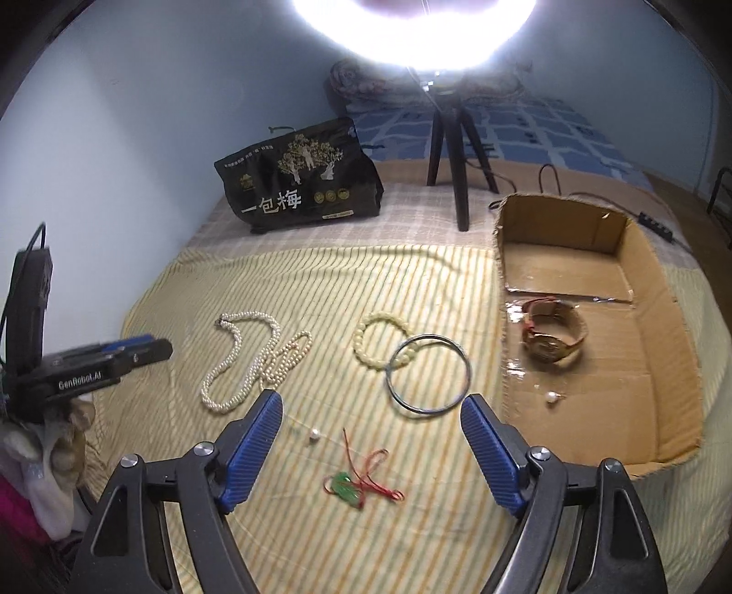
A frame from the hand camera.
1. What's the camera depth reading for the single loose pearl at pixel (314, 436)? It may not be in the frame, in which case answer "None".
The camera sees the single loose pearl at pixel (314, 436) at a depth of 21.3 cm.
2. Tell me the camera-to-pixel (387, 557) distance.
The distance from the camera to pixel (387, 557) is 14.7 cm.
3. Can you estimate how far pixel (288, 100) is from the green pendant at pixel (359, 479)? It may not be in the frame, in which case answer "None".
Measured in 3D, the distance from the green pendant at pixel (359, 479) to pixel (288, 100) is 100.7 cm.
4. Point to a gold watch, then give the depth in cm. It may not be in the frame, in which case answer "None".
(554, 341), 18.2 cm
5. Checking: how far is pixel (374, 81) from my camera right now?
Pixel (374, 81) appears at a camera distance of 76.5 cm.
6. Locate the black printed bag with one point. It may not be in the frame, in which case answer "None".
(301, 182)
